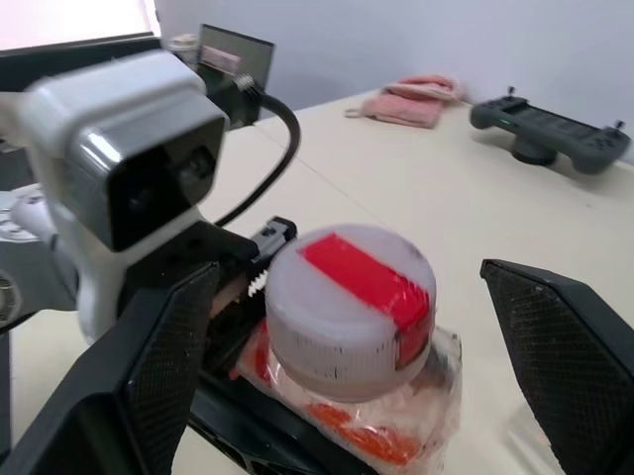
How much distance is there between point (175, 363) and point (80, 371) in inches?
0.65

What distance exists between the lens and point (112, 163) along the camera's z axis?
9.5 centimetres

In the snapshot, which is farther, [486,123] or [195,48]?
[195,48]

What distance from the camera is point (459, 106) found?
75.6cm

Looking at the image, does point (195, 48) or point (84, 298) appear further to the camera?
point (195, 48)

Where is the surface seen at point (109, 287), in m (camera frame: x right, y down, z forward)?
(-0.071, 0.018, 0.136)

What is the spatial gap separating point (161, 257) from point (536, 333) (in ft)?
0.381

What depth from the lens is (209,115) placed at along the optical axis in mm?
111

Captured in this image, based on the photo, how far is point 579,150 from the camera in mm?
502

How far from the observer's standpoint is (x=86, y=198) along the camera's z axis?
104 mm

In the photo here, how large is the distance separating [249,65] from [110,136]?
926 mm

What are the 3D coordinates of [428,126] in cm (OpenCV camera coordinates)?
(20.4, -19.5, 68.6)

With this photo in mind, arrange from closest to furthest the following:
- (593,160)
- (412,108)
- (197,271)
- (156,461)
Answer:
(156,461), (197,271), (593,160), (412,108)

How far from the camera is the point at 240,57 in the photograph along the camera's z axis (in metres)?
0.949

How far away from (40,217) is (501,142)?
0.650 metres

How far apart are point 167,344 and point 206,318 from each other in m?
0.020

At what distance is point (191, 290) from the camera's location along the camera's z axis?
83 millimetres

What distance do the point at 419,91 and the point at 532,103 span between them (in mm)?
194

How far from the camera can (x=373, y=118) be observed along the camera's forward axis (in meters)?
0.724

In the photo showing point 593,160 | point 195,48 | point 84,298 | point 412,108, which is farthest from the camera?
point 195,48

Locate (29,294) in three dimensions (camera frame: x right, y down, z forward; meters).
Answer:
(-0.138, 0.028, 0.187)

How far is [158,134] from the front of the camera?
10.1 centimetres

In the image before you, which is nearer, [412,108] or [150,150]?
[150,150]
